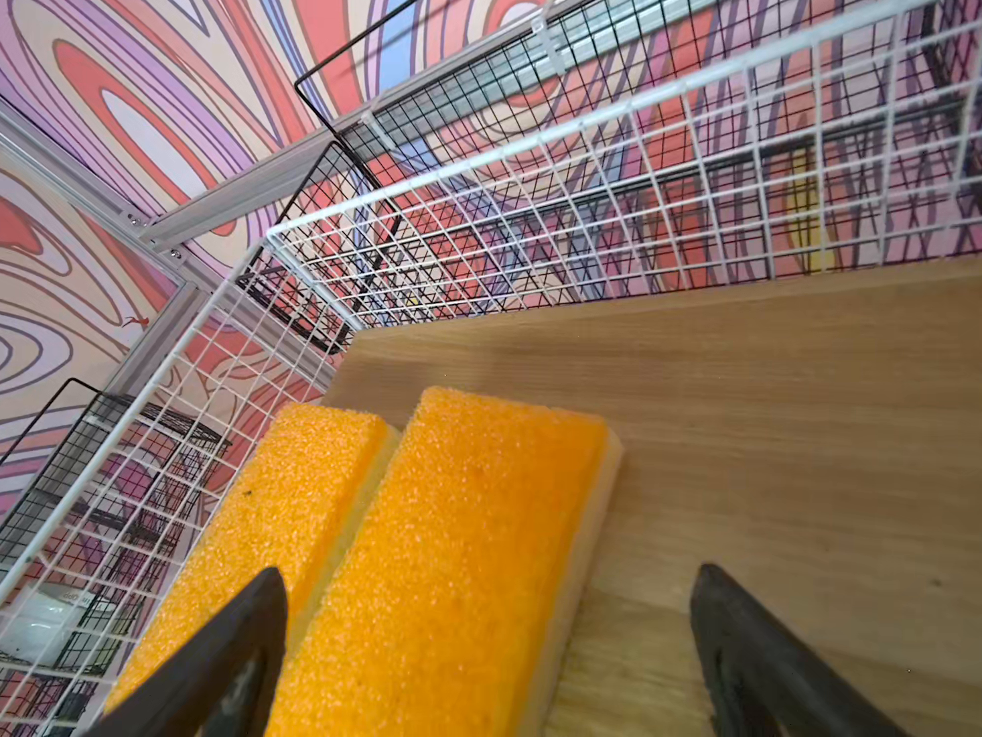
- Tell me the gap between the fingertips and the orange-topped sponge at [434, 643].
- Around 3.1 centimeters
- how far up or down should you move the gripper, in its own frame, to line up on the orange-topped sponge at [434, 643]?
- Down by 2.8 centimeters
